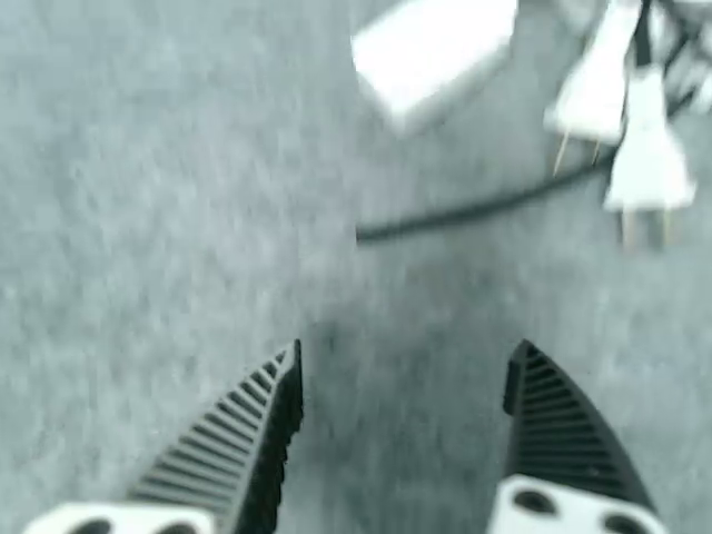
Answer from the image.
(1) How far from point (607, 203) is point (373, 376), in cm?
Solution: 8.8 cm
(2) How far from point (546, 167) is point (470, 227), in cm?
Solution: 3.0 cm
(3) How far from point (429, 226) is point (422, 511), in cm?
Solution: 8.0 cm
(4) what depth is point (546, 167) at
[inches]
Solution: 6.1 in
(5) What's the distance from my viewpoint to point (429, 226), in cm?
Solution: 15.0 cm
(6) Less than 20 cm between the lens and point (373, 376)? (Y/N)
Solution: Y
